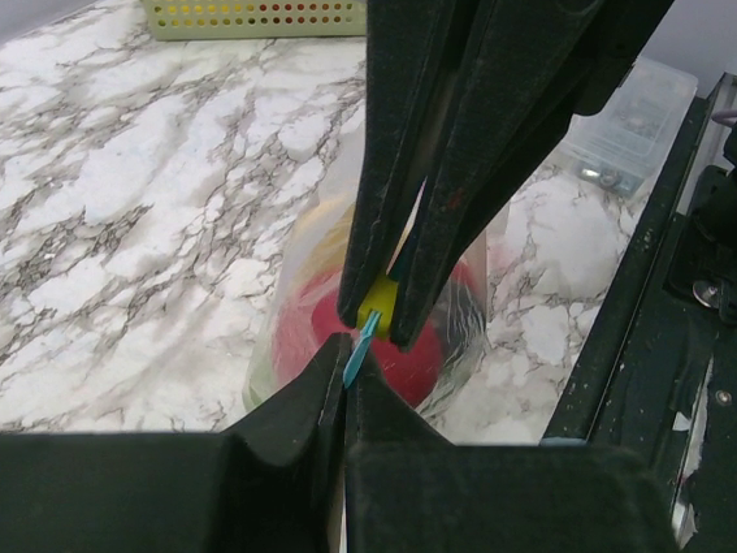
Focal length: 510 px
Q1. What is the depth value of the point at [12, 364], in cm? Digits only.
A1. 35.3

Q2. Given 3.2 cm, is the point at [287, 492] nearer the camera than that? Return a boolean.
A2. False

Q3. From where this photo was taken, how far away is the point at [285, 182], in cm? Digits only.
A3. 48.6

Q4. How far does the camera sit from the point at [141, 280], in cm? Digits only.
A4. 40.5

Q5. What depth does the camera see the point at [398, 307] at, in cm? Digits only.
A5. 11.2

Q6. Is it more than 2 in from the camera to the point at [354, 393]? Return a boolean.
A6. True

